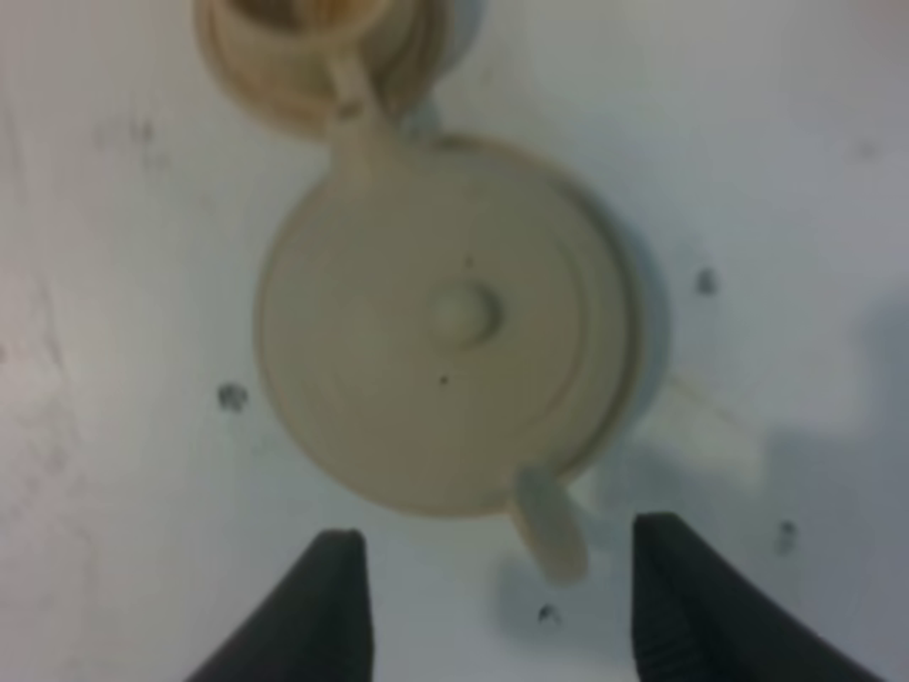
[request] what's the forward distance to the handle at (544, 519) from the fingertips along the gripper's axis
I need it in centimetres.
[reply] approx. 10.3 cm
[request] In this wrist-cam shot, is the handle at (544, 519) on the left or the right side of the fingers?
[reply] right
